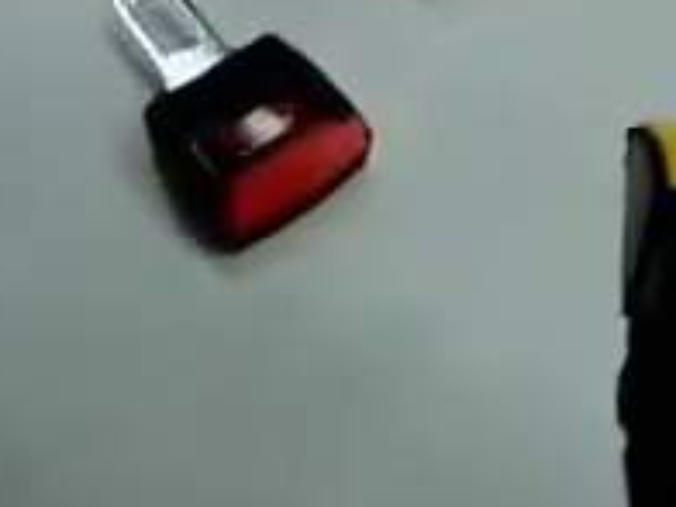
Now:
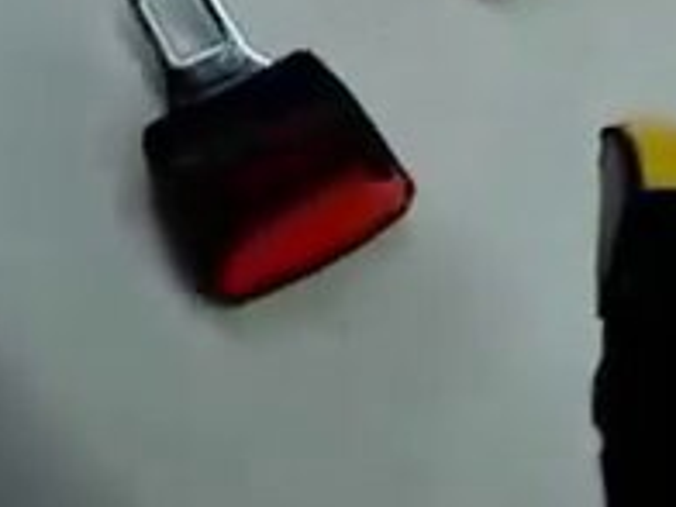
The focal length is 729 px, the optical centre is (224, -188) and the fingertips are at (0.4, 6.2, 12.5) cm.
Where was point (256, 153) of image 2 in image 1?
[241, 121]
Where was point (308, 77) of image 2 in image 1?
[277, 56]
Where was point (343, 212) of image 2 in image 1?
[318, 163]
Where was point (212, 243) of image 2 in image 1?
[210, 199]
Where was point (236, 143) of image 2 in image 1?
[223, 114]
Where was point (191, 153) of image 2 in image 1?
[185, 125]
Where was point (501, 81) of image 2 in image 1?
[430, 55]
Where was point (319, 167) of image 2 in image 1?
[295, 128]
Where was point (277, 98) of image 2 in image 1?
[252, 74]
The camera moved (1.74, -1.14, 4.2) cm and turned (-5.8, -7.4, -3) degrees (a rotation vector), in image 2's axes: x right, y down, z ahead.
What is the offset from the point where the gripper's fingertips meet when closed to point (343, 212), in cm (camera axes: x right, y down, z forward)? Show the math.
Same point in image 1: (318, 163)
Lens distortion: too large to triangulate
Depth by eye ≈ 13.5 cm
Right of the camera ≈ 2.5 cm
Down from the camera ≈ 8.4 cm
From the fingertips = (right, down, depth) - fingertips = (2.5, 8.4, 13.5) - (0.4, 6.2, 12.5) = (2.1, 2.2, 1.0) cm
Between the fingers? no
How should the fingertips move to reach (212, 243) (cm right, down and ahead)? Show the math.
Same point in image 1: (210, 199)
Lens distortion: too large to triangulate
Depth by eye ≈ 13.2 cm
Right of the camera ≈ -0.3 cm
Down from the camera ≈ 8.9 cm
From the fingertips = (right, down, depth) - fingertips = (-0.3, 8.9, 13.2) - (0.4, 6.2, 12.5) = (-0.7, 2.7, 0.7) cm
Between the fingers? no
